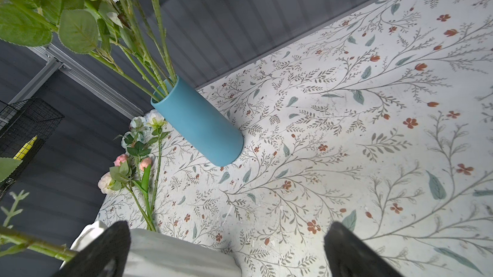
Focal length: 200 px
Operator: From the camera's perspective, if the gripper moves sideways to knock the blue vase located at 193,116 aside, is the gripper side farthest from the blue vase located at 193,116 its right or left?
Robot: right
Operator: Suppose a depth-based mist overlay is applied to the picture. Which of the white vase located at 173,270 or the blue vase located at 193,116 would be hidden less by the mist?
Robot: the white vase
Operator: Using a camera frame where z increases straight out from the lens, is the z value of the white vase located at 173,270 larger than that of the blue vase located at 193,116?
Robot: no
Operator: To approach the blue vase located at 193,116 from its side facing toward the gripper, should you come in from the left or right, in the camera's view?
Robot: right
